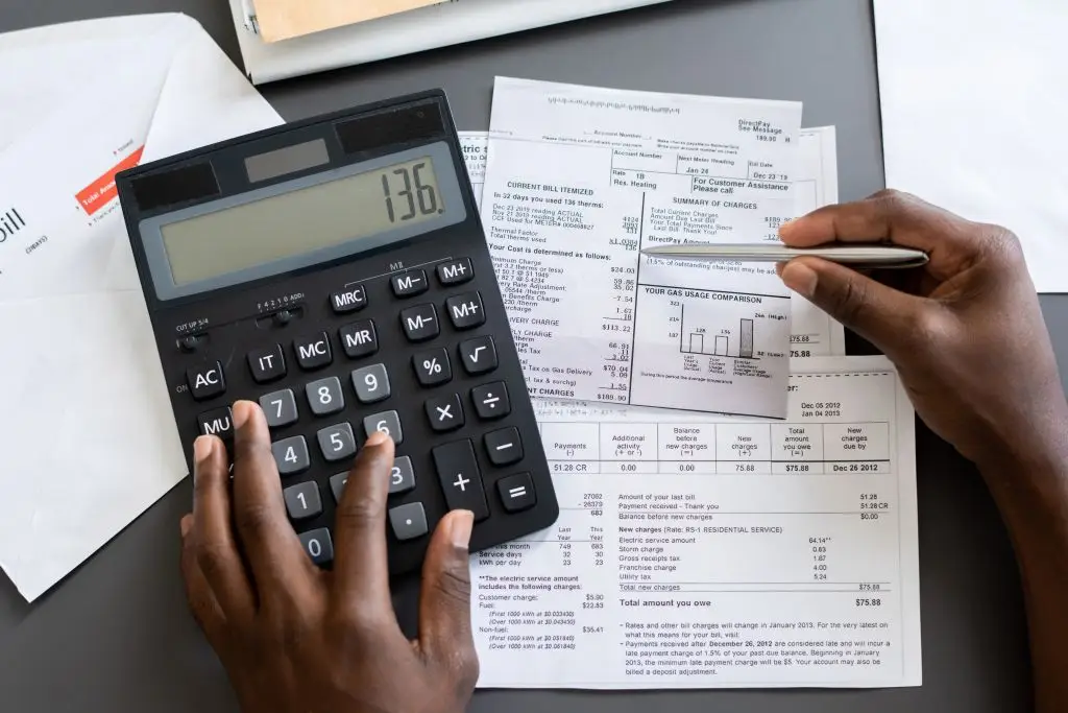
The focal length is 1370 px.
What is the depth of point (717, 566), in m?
0.654
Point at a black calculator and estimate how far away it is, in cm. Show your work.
Pixel: (346, 317)
Endpoints: (214, 146), (508, 536)
Span in the image = √((508 - 214)² + (536 - 146)²) = 488 px
True span ≈ 22.7 cm
Depth = focal length × true span / span in the image = 1370 × 22.7 / 488 = 63.7 cm
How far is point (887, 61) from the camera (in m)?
0.686
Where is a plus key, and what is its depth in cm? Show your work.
Pixel: (460, 478)
Endpoints: (447, 444), (478, 520)
Span in the image = √((478 - 447)² + (520 - 444)²) = 82 px
True span ≈ 3.7 cm
Depth = focal length × true span / span in the image = 1370 × 3.7 / 82 = 61.8 cm
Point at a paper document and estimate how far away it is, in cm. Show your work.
Pixel: (719, 546)
Endpoints: (472, 611), (915, 495)
Span in the image = √((915 - 472)² + (611 - 495)²) = 458 px
True span ≈ 21.8 cm
Depth = focal length × true span / span in the image = 1370 × 21.8 / 458 = 65.2 cm
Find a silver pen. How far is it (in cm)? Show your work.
Pixel: (790, 254)
Endpoints: (641, 252), (926, 258)
Span in the image = √((926 - 641)² + (258 - 252)²) = 285 px
True span ≈ 13.2 cm
Depth = focal length × true span / span in the image = 1370 × 13.2 / 285 = 63.5 cm
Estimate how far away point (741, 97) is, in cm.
68.6
